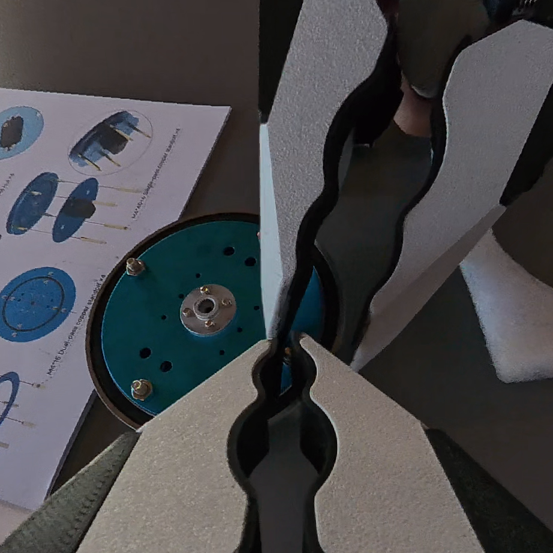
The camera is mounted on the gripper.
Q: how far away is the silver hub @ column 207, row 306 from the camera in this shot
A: The silver hub @ column 207, row 306 sits 0.173 m from the camera.
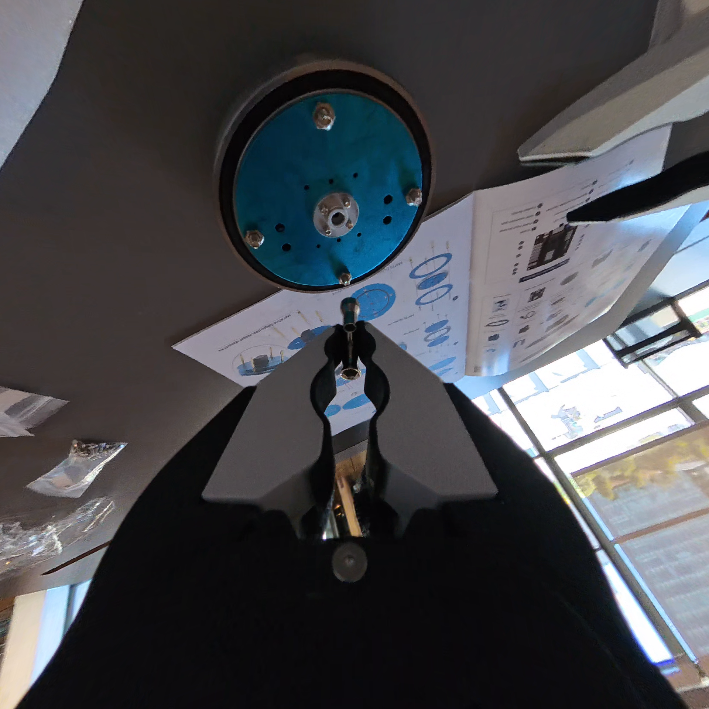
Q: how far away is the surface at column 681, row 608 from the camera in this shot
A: The surface at column 681, row 608 sits 2.177 m from the camera.
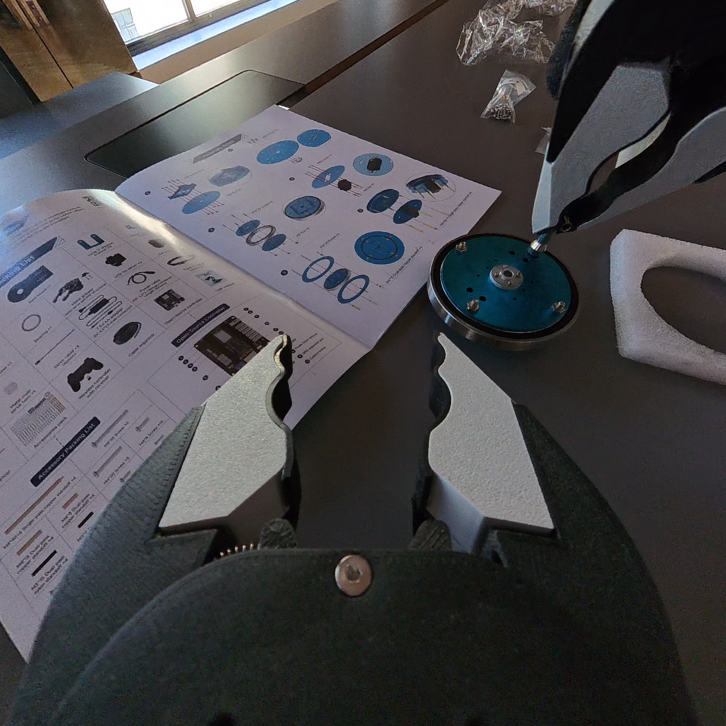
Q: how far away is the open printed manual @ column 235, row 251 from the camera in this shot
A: The open printed manual @ column 235, row 251 sits 0.237 m from the camera.
